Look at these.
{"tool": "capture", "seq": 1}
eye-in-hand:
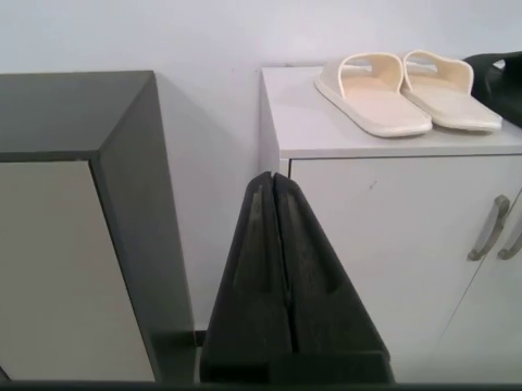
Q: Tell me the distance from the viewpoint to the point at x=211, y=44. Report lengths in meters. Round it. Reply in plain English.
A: Close to 0.62 m.
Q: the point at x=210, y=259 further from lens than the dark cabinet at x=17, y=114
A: Yes
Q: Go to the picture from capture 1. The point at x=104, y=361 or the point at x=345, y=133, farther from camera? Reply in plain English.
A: Probably the point at x=104, y=361.
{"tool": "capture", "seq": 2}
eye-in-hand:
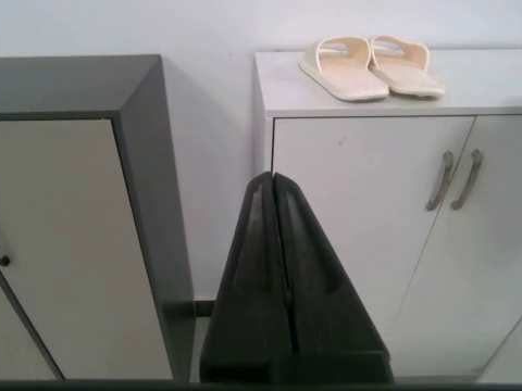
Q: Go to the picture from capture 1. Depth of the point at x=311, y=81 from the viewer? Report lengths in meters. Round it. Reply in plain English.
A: 0.58 m, roughly.
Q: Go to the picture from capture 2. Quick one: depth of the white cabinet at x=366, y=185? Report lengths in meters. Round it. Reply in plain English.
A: It's 0.56 m away.
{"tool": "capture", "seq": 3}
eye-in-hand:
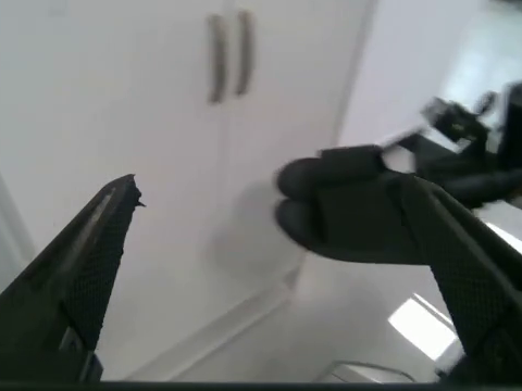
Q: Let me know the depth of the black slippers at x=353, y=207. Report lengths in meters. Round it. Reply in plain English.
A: The depth is 0.39 m.
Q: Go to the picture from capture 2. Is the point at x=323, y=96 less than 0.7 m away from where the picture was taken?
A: Yes
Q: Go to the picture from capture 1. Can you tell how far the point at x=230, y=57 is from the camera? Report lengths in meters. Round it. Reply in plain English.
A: The camera is 0.63 m from the point at x=230, y=57.
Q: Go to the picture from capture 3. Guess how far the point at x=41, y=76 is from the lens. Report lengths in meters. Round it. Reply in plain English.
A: The point at x=41, y=76 sits about 0.31 m away.
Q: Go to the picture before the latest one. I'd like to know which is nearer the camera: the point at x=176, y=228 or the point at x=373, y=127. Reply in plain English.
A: The point at x=373, y=127.
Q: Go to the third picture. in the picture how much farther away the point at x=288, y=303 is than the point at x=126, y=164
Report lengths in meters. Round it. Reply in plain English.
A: 0.62 m farther.
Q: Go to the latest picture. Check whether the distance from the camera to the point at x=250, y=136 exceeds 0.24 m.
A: Yes
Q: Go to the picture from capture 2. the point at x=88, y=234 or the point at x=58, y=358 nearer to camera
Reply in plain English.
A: Should be the point at x=88, y=234.
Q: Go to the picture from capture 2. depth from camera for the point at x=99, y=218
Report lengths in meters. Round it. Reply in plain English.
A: It's roughly 0.55 m from the lens.
